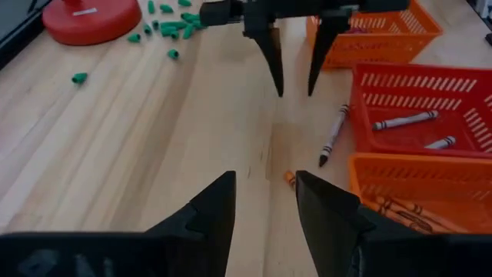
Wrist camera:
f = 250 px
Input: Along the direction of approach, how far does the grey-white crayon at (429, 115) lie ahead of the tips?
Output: 7.0 inches
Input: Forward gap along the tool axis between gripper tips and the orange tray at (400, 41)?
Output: 9.1 inches
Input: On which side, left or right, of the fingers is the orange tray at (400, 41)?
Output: Right
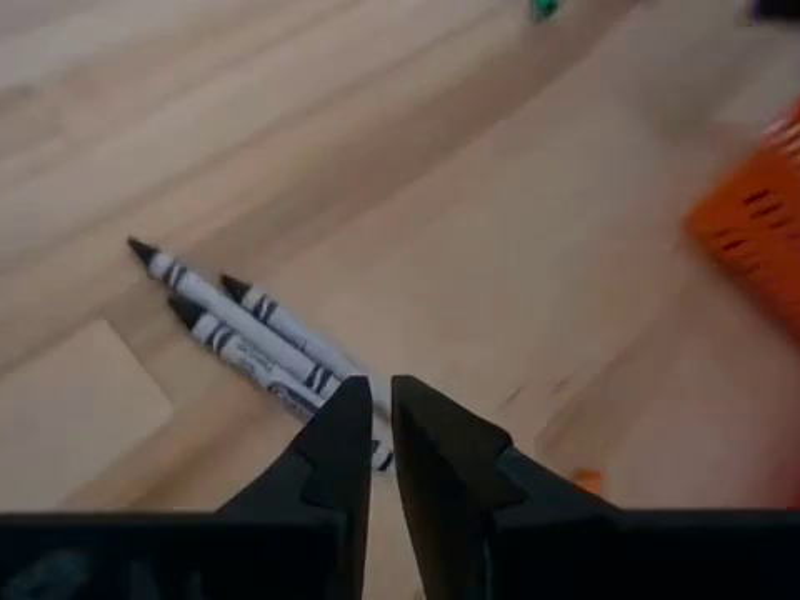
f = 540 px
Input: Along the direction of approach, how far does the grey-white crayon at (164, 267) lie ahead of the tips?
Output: 3.4 inches
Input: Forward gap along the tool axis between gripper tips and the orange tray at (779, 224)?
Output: 4.7 inches
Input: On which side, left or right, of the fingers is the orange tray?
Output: Right
